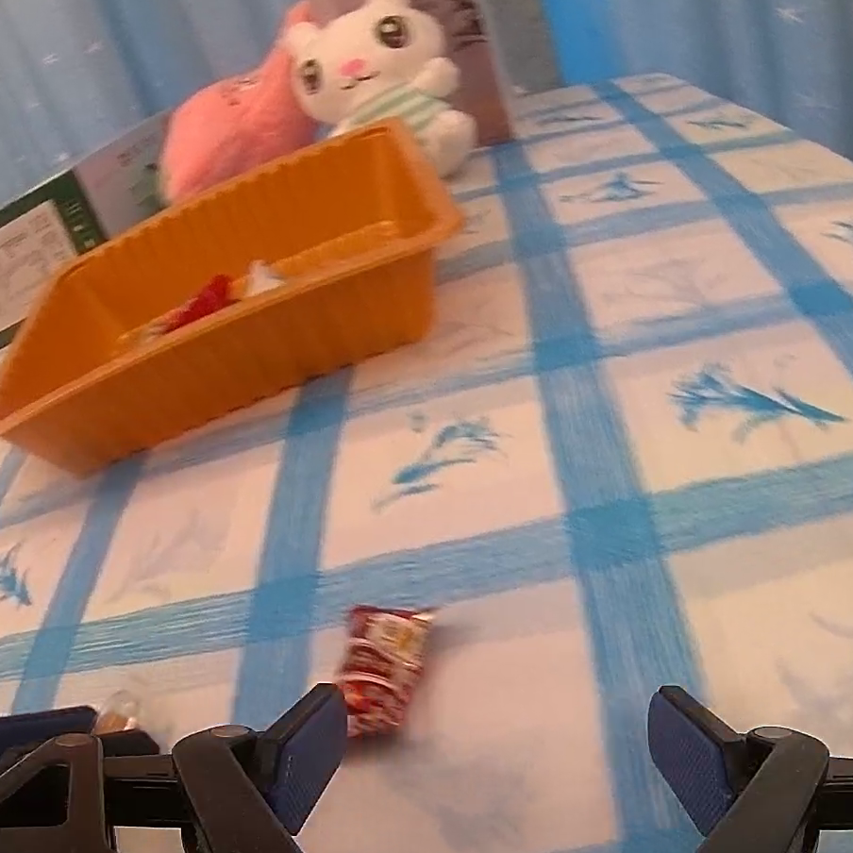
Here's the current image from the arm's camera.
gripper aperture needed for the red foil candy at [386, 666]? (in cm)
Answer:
2.2 cm
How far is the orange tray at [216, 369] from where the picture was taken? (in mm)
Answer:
307 mm
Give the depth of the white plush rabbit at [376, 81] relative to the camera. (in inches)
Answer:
17.1 in
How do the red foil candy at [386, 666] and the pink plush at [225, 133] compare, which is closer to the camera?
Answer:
the red foil candy
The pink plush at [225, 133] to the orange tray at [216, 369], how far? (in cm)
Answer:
35.4 cm
